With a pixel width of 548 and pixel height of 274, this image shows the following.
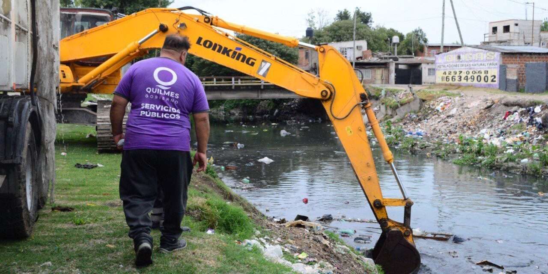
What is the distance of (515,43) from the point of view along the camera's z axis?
192ft

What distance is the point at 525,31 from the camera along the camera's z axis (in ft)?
199

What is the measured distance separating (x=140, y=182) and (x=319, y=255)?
2690 mm

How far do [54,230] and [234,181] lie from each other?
33.0 ft

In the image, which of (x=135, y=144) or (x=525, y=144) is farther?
(x=525, y=144)

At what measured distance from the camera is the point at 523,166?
55.1 feet

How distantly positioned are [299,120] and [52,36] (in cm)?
3581

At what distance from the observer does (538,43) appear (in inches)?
2435

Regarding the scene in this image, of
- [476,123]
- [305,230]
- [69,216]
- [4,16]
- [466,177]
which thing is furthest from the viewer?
[476,123]

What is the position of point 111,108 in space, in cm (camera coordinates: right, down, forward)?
(-134, -24, 498)

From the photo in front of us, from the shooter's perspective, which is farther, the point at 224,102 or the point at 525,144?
the point at 224,102

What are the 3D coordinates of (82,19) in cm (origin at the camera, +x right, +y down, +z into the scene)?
(-477, -294, 1497)

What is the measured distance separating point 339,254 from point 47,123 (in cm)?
365

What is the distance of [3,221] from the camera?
4.93m

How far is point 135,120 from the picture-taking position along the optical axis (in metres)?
4.87

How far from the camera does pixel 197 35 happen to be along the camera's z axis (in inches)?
391

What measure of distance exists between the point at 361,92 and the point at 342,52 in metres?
48.4

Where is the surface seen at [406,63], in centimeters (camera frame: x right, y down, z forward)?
(1066, -594, 4828)

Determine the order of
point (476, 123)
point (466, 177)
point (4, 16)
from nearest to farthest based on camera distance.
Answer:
point (4, 16), point (466, 177), point (476, 123)

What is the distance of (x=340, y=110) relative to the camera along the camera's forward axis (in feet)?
27.8

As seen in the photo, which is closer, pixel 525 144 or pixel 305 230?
pixel 305 230

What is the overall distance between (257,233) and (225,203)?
31.4 inches

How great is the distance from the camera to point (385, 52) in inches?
2822
